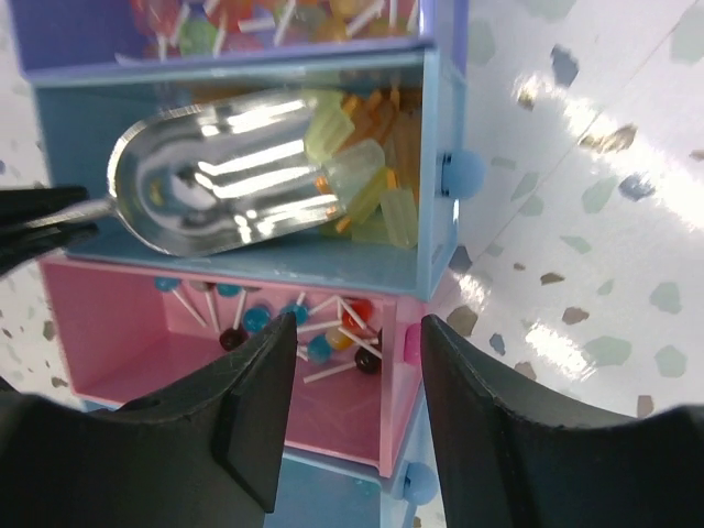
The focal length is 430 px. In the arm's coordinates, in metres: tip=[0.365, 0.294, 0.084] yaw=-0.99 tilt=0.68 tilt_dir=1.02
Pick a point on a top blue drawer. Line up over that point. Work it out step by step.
Top blue drawer: pixel (86, 39)
Going straight down, the gripper lands at: (407, 268)
Gap right in the picture: about -0.130 m
Gap up in the picture: about 0.104 m
Picture right, in the arm's axes = (cos(yaw), sin(yaw)) = (cos(-0.99), sin(-0.99)) = (0.549, -0.836)
Picture up, in the arm's axes = (-sin(yaw), cos(yaw)) = (0.836, 0.549)
Move = gap right * picture right + gap up * picture up = -0.130 * (0.549, -0.836) + 0.104 * (0.836, 0.549) = (0.016, 0.166) m
Target = tip + move = (0.365, 0.294) + (0.016, 0.166) = (0.381, 0.460) m
Length of the move = sqrt(0.016^2 + 0.166^2) = 0.167 m
Lined up before the move (within 0.02 m)? 0.167 >= 0.02, so no
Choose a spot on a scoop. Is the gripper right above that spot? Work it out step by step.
Scoop: pixel (218, 176)
Going straight down, the gripper lands at: (407, 268)
Gap right in the picture: about -0.071 m
Gap up in the picture: about 0.047 m
Picture right, in the arm's axes = (cos(yaw), sin(yaw)) = (cos(-0.99), sin(-0.99)) = (0.549, -0.836)
Picture up, in the arm's axes = (-sin(yaw), cos(yaw)) = (0.836, 0.549)
Move = gap right * picture right + gap up * picture up = -0.071 * (0.549, -0.836) + 0.047 * (0.836, 0.549) = (0.000, 0.085) m
Target = tip + move = (0.365, 0.294) + (0.000, 0.085) = (0.365, 0.379) m
Length of the move = sqrt(0.000^2 + 0.085^2) = 0.085 m
Lined up (within 0.02 m)? 0.085 >= 0.02, so no
